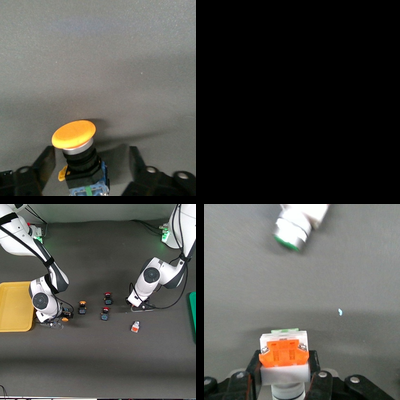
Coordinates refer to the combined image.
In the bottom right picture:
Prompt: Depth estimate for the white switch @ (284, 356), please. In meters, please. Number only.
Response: 0.137

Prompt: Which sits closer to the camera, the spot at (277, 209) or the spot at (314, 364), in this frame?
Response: spot at (314, 364)

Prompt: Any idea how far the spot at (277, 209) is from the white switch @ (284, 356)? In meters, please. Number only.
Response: 0.135

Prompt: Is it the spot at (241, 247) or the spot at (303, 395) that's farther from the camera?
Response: spot at (241, 247)

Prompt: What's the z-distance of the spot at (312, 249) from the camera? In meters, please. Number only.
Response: 0.182

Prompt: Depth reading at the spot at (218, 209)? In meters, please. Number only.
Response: 0.170

